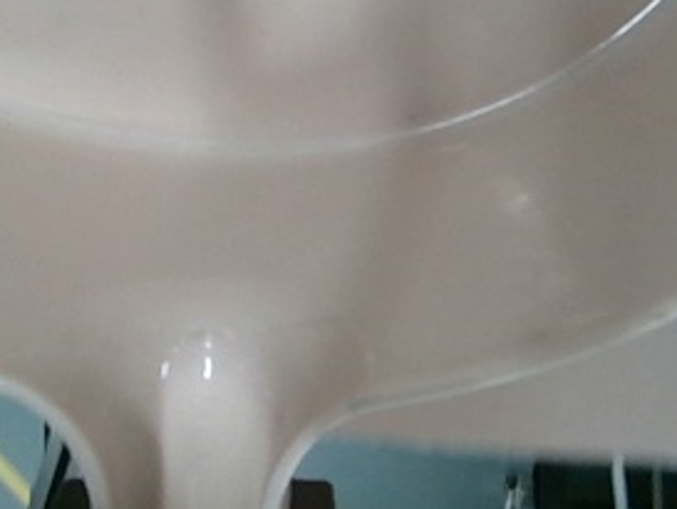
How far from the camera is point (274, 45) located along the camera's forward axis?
17.3 centimetres

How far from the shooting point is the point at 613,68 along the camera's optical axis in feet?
0.550

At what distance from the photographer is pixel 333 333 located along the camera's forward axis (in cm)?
15.5

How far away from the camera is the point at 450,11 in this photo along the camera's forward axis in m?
0.170

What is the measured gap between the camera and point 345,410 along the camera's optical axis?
14.7 centimetres

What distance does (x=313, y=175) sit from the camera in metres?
0.175

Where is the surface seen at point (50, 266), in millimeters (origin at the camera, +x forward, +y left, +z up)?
(154, 47, -2)

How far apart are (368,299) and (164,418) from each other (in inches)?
1.50

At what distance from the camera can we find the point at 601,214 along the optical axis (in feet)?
0.506

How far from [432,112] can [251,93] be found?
33 millimetres

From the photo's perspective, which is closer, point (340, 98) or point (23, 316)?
point (23, 316)

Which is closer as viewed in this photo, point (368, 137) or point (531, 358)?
point (531, 358)

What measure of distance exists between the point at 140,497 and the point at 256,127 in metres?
0.071

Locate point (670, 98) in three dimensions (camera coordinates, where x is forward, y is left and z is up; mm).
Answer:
(158, -53, 25)

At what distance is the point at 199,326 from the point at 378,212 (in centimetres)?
3.8

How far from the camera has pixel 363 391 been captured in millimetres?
147

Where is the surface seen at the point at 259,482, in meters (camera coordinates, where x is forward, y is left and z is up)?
(0.141, 0.012, -0.033)

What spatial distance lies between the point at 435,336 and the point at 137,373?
4.6 centimetres

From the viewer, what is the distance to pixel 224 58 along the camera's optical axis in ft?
0.568

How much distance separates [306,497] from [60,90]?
0.275 feet
